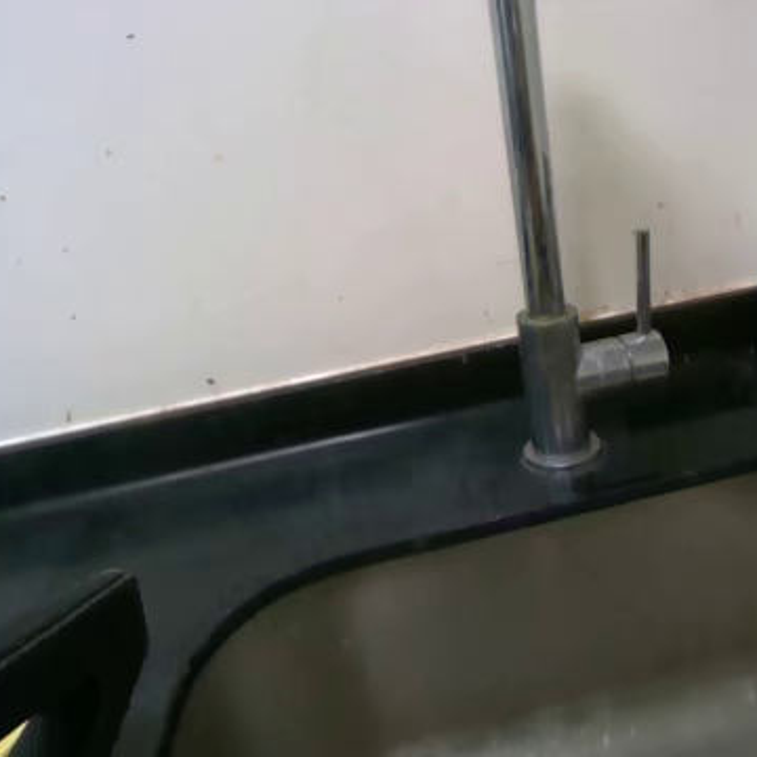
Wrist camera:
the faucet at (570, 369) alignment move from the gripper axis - Right: 5 cm and down: 12 cm.
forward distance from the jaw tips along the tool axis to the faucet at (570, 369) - 31 cm.
